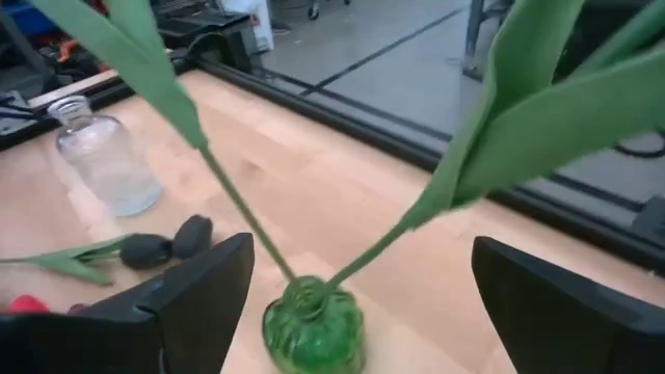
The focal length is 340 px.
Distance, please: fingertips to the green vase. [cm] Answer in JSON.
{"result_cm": 11.2}
